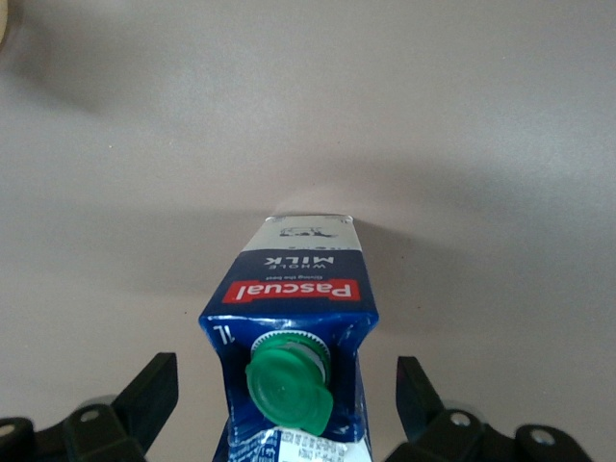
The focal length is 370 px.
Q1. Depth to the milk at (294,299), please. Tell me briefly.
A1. In camera coordinates, the milk at (294,299) has a depth of 16 centimetres.

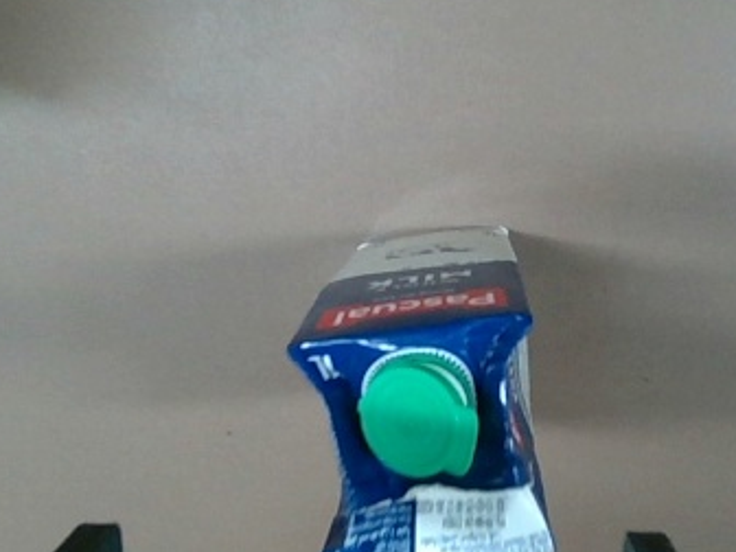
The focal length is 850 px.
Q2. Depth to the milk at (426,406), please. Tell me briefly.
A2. In camera coordinates, the milk at (426,406) has a depth of 23 centimetres.

